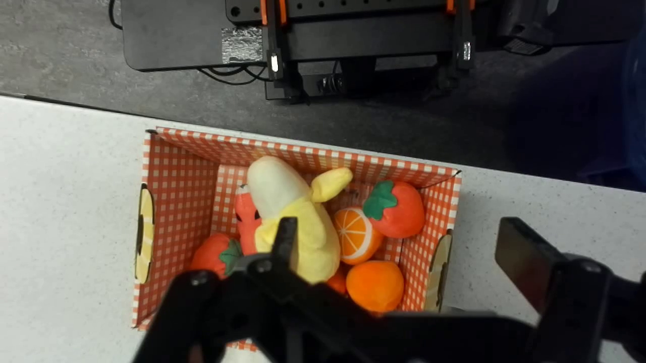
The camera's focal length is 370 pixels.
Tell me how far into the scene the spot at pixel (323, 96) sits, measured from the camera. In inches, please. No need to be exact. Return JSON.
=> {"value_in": 48}
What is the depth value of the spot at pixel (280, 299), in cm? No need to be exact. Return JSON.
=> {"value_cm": 10}
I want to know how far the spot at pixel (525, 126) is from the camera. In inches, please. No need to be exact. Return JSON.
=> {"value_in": 46}
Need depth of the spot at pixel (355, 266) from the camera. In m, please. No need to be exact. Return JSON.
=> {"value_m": 0.36}
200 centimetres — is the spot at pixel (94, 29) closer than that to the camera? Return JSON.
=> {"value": true}
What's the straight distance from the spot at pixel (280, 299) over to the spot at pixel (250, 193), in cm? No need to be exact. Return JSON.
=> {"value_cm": 25}
